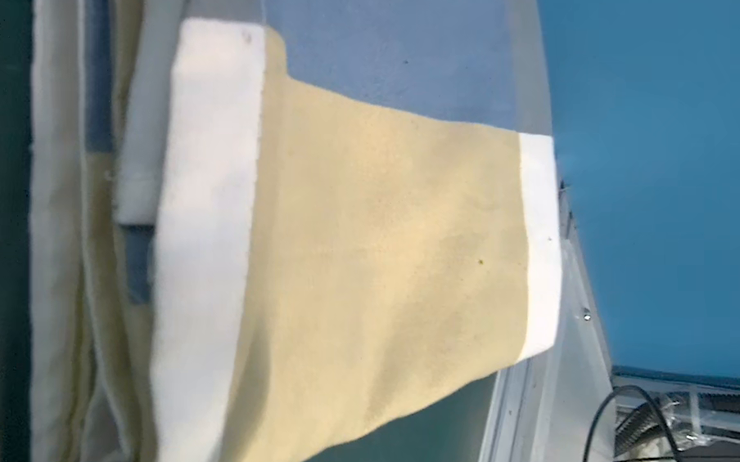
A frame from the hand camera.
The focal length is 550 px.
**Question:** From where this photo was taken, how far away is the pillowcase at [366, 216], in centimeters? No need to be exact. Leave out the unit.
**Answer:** 15

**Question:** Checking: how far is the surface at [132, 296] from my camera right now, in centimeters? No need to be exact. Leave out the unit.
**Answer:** 8

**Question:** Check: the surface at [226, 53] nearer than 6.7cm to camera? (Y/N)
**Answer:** N.

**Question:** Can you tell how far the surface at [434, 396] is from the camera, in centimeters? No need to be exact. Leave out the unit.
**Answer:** 19

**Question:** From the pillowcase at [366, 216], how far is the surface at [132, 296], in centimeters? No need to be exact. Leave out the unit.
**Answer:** 8

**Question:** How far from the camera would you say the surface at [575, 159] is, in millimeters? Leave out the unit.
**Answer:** 359

